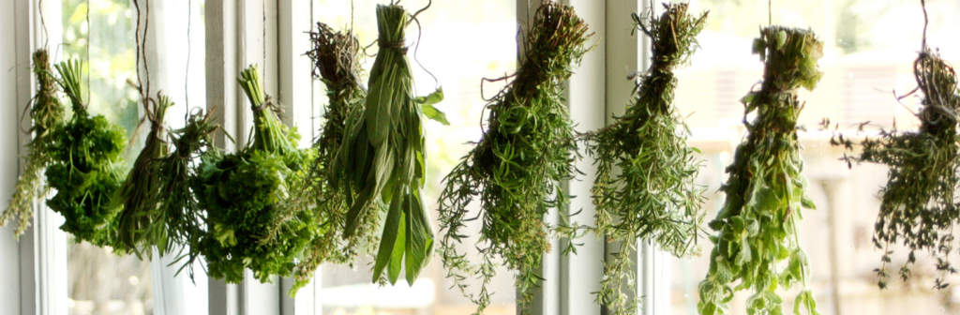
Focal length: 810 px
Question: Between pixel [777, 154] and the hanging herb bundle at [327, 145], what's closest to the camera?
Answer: pixel [777, 154]

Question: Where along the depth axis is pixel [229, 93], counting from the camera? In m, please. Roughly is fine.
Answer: approx. 1.04 metres

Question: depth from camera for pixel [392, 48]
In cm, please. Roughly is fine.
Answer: approx. 72 centimetres

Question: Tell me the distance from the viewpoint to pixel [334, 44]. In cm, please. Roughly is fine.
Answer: approx. 80 centimetres

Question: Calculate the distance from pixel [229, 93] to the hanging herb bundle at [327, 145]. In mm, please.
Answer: approx. 296 millimetres

